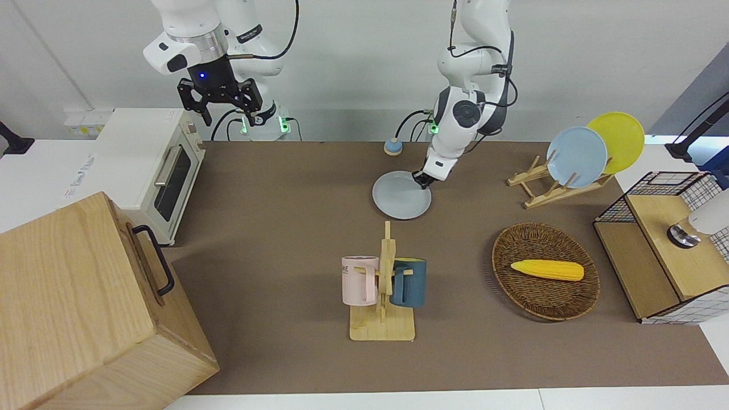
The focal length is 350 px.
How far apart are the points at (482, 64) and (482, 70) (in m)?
0.022
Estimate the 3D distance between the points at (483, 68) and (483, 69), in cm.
0.6
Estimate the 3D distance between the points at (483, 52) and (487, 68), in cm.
5.6
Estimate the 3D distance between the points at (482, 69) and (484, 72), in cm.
1.9
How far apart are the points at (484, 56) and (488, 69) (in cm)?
4.9
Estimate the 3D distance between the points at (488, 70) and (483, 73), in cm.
1.8
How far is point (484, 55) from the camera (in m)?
1.144
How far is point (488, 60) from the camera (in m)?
1.151
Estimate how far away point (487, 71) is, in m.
1.184
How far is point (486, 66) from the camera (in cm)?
116.5
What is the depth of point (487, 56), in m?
1.144
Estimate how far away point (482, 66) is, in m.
1.160
